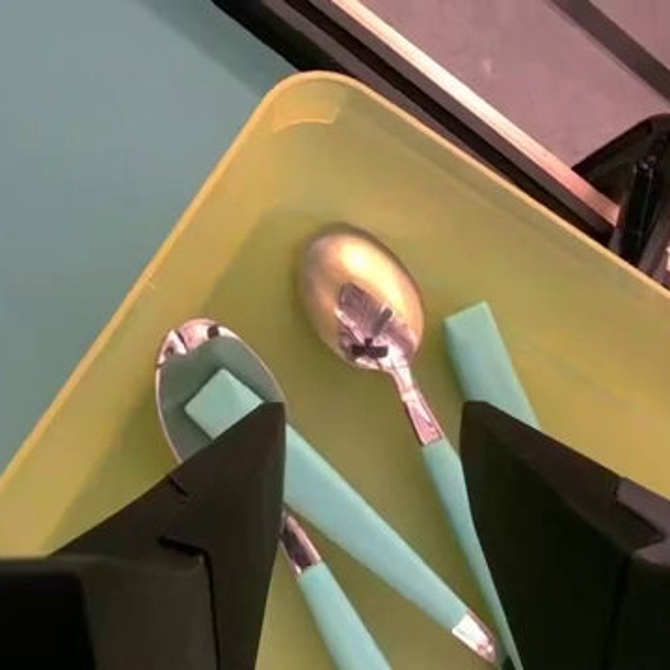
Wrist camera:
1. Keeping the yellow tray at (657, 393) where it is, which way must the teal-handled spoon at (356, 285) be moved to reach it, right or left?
right
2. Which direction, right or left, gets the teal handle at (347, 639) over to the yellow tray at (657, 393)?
right
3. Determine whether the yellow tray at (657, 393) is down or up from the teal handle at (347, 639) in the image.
up
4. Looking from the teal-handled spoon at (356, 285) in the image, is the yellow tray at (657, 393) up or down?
down
